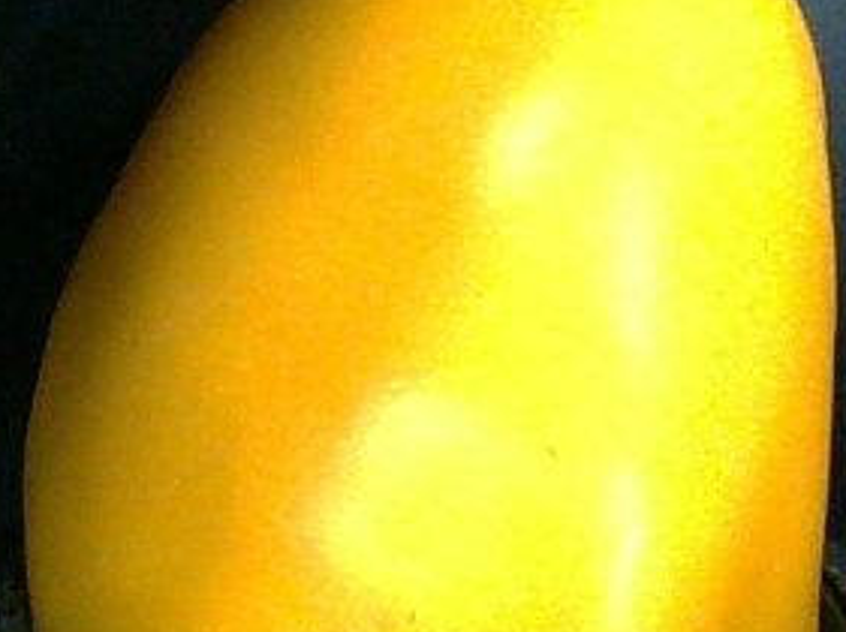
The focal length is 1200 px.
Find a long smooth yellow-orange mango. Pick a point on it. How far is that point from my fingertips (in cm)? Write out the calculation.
Where the fingertips would meet: at (414, 566), depth: about 10.0 cm
Long smooth yellow-orange mango: at (429, 449), depth: about 7.0 cm
Ahead = object depth - fingertip depth = 7.0 - 10.0 = -3.0 cm
Right of the fingertips: about -0.1 cm
Down from the fingertips: about -1.4 cm
Straight-line distance = sqrt(ahead^2 + right^2 + down^2) = sqrt((-3.0)^2 + (-0.1)^2 + (-1.4)^2) = 3.3 cm
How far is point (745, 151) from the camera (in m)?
0.076
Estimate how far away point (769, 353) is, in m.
0.076
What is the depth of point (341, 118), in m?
0.074
